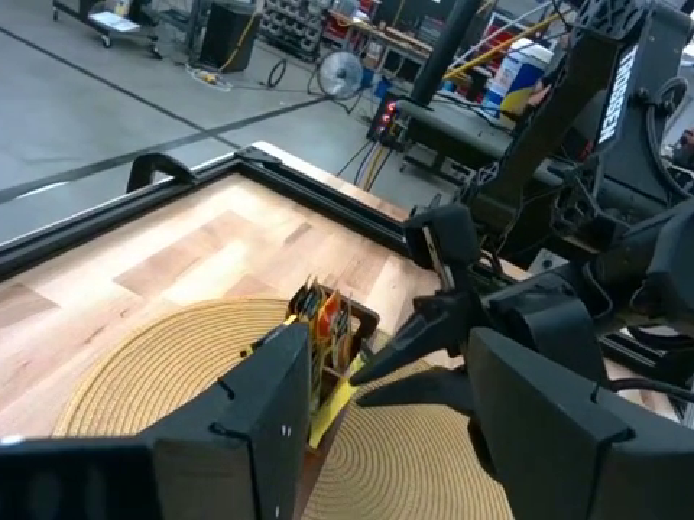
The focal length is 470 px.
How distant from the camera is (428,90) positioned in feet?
3.40

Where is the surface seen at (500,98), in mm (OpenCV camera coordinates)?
(413, -432, 1248)

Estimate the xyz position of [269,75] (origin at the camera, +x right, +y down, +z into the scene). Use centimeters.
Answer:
(-74.7, -178.3, 454.5)

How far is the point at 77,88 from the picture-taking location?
9.387ft

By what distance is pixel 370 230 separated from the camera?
28.47 inches

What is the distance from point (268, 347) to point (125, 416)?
298mm

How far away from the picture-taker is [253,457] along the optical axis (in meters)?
0.06

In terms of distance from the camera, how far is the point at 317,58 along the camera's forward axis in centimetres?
466.1

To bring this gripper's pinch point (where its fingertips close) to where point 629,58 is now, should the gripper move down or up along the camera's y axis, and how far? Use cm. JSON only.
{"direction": "up", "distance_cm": 18.8}

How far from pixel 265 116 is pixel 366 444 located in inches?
140.92

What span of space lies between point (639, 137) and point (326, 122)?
394.8 centimetres

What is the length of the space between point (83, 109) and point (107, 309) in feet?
9.08

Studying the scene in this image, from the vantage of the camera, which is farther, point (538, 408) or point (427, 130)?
point (427, 130)

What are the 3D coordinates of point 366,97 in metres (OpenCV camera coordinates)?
(0.189, -1.566, 4.517)

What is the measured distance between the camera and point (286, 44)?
4656mm

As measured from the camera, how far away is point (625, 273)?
273 mm

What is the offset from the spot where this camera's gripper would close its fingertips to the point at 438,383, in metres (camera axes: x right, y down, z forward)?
(0.047, 0.059, 0.187)

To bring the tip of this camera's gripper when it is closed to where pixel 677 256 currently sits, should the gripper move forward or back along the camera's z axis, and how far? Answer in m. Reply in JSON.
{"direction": "forward", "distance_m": 0.136}

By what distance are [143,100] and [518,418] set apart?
3463 millimetres

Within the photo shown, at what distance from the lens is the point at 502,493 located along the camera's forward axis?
1.321ft

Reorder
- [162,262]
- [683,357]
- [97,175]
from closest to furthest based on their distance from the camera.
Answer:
[162,262], [683,357], [97,175]

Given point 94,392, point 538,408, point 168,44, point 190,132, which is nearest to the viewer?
point 538,408

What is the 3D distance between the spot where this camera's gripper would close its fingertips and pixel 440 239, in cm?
19.0

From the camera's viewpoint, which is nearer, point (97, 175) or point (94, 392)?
point (94, 392)

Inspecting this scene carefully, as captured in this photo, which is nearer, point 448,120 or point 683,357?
point 683,357

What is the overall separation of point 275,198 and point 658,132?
0.50 m

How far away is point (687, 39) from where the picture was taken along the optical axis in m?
0.39
